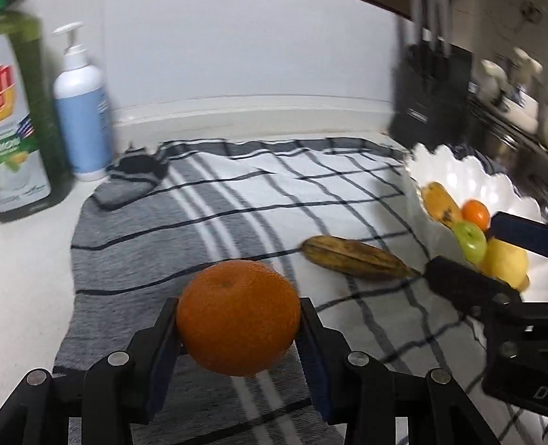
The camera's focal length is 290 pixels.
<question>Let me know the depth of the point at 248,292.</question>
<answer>About 9.6 cm.</answer>
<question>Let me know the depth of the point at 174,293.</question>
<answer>About 19.8 cm.</answer>
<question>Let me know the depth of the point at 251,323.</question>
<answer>About 8.9 cm.</answer>
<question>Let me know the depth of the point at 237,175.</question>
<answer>About 33.1 cm.</answer>
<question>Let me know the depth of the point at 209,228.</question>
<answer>About 25.9 cm.</answer>
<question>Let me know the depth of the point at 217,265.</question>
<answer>About 10.9 cm.</answer>
